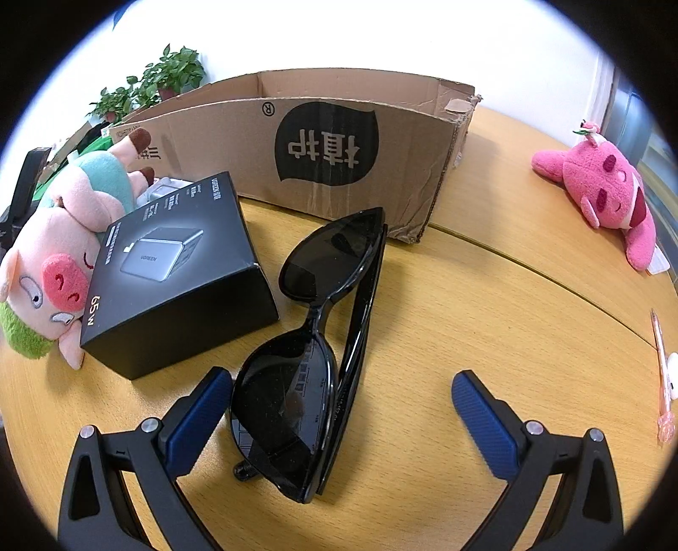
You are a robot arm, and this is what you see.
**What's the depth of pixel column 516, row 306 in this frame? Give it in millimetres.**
136 millimetres

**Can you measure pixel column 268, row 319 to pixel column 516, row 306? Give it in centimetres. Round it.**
15 centimetres

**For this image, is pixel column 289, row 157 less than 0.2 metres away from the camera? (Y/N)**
Y

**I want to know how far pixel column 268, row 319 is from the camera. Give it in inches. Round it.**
5 inches

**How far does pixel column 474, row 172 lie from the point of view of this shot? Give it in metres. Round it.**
0.24 metres

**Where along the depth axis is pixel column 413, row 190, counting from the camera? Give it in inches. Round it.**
5 inches

